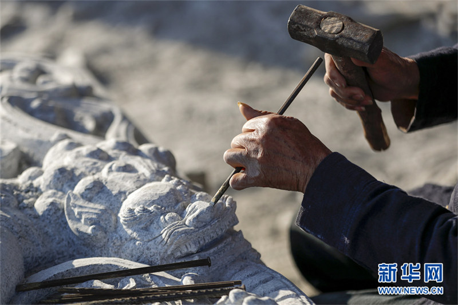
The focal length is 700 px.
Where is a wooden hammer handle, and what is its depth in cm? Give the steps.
Position in the image: (371, 110)
Opposite edges: (344, 58), (385, 149)
Size in the image = √((385 − 344)² + (149 − 58)²) = 100 px
Actual size ≈ 12.9 cm
Distance from the camera = focal length × actual size / size in the image = 700 × 12.9 / 100 = 90.3 cm
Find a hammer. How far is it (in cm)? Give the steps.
Position in the image: (340, 51)
Opposite edges: (303, 5), (389, 145)
Size in the image = √((389 − 303)² + (145 − 5)²) = 164 px
Actual size ≈ 17.5 cm
Distance from the camera = focal length × actual size / size in the image = 700 × 17.5 / 164 = 74.7 cm
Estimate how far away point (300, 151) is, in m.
0.707
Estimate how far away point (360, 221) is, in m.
0.671
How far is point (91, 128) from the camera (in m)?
1.076
